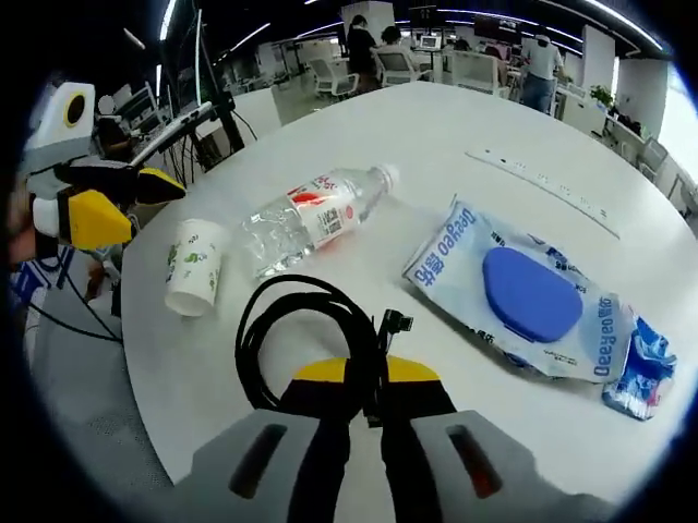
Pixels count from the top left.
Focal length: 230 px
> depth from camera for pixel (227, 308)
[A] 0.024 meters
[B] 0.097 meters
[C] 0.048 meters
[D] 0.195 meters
D
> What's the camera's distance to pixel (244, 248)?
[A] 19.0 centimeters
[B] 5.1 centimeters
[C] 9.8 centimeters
A
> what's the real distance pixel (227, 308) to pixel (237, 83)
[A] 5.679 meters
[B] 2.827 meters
A
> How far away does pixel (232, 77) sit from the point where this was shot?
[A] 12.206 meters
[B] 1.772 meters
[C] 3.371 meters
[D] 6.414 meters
C
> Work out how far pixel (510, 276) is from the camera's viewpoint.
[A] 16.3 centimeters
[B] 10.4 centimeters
A
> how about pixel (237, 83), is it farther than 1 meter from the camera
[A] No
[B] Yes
B
